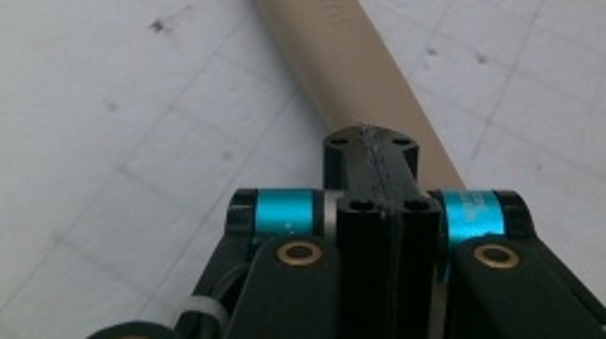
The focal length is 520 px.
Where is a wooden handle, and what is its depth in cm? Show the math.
Position in the image: (316, 20)
Endpoints: (302, 79), (377, 33)
Apparent size = √((377 - 302)² + (79 - 33)²) = 88 px
True size ≈ 2.1 cm
Distance from the camera = focal length · true size / apparent size = 520 · 2.1 / 88 = 12.4 cm
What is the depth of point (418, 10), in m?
0.15
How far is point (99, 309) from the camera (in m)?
0.10
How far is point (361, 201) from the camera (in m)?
0.07
